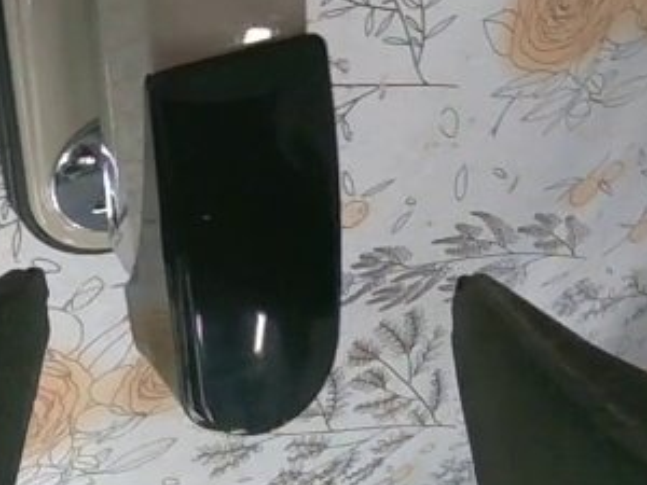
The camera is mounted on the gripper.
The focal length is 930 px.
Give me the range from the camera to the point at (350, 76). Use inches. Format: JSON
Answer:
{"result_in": 8.2}
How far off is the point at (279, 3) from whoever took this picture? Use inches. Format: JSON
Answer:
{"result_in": 4.5}
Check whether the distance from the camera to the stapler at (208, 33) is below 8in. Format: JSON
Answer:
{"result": true}
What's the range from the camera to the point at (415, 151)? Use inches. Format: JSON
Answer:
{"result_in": 9.3}
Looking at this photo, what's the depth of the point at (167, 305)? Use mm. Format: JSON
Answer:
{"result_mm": 127}
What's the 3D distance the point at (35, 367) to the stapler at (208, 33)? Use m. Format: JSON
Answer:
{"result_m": 0.062}
